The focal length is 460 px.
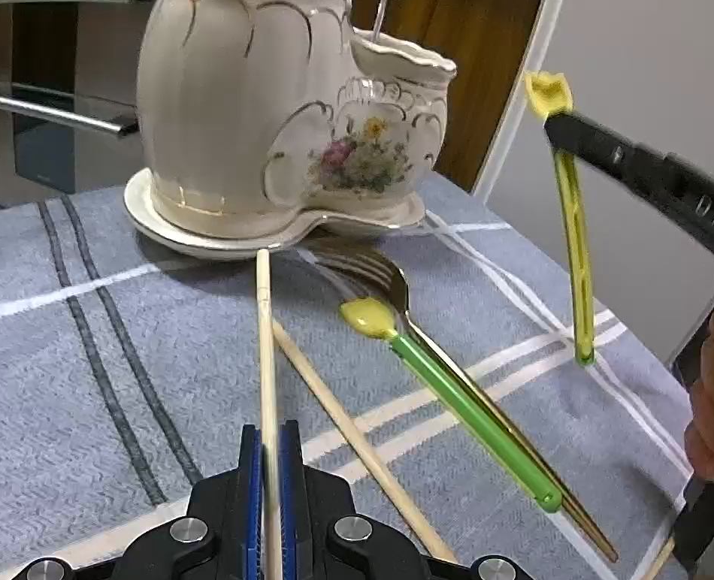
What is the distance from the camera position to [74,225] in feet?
0.697

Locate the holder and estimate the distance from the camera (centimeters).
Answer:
(265,108), 16.7 centimeters

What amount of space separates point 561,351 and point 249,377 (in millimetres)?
190

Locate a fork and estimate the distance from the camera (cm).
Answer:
(378, 273), 24.3 cm

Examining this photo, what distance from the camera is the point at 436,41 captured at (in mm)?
470

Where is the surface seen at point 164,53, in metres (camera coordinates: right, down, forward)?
(-0.071, -0.095, 0.154)

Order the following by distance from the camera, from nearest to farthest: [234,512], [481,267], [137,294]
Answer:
[234,512] → [137,294] → [481,267]

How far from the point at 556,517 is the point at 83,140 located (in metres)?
0.821

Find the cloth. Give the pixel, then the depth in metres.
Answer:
(10, 356), 0.141 metres

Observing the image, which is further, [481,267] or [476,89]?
[476,89]

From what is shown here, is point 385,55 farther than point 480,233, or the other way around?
point 480,233

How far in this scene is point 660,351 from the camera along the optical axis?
0.459 meters

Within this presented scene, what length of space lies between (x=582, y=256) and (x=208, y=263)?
180 millimetres

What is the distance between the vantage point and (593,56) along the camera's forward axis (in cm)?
33.7

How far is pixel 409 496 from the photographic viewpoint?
0.156 metres

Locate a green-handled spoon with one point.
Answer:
[468,409]

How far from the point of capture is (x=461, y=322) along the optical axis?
253mm

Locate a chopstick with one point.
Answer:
(267, 341)

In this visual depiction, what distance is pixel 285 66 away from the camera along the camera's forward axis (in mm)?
161

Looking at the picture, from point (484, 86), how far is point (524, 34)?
0.081 metres

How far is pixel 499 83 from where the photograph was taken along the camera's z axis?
1.555 ft

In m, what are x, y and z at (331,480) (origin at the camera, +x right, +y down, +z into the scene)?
(-0.005, 0.041, 0.094)
